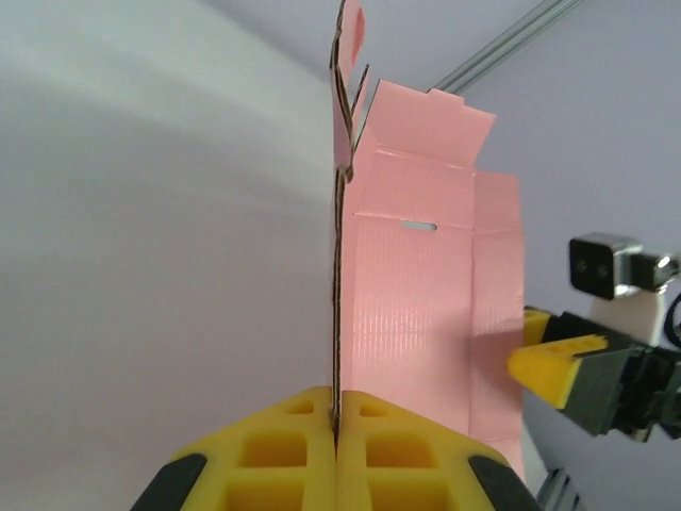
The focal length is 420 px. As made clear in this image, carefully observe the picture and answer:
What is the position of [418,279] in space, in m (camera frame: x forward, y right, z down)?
(0.259, 0.051, 0.015)

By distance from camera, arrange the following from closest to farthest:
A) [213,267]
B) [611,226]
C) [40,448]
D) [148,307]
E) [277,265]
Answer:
1. [40,448]
2. [148,307]
3. [213,267]
4. [277,265]
5. [611,226]

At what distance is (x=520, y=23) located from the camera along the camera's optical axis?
780 millimetres

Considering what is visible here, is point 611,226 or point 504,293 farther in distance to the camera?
point 611,226

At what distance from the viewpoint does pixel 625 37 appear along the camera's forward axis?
2.228ft

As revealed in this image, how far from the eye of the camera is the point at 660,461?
62.4 centimetres

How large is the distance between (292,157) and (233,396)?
301 mm

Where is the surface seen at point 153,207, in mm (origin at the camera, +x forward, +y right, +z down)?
(301, -132, -35)

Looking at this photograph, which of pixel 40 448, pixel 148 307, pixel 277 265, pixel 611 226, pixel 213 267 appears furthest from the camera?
pixel 611 226

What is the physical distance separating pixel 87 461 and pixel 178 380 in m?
0.063

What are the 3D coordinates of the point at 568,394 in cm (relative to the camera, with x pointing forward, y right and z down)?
(24.5, 13.8, 8.2)

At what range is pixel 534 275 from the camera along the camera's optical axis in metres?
0.742

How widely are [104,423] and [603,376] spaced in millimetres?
284

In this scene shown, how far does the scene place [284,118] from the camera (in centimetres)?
52.5

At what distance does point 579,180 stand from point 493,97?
233mm

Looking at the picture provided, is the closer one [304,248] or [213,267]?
[213,267]

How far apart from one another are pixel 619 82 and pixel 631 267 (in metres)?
0.566

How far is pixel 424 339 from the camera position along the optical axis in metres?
0.254

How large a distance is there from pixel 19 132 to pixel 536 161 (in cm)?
75.5

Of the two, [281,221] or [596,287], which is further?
[281,221]

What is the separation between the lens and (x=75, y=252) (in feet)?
0.790

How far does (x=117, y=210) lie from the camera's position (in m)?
0.276

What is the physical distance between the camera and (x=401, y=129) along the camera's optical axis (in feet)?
0.816
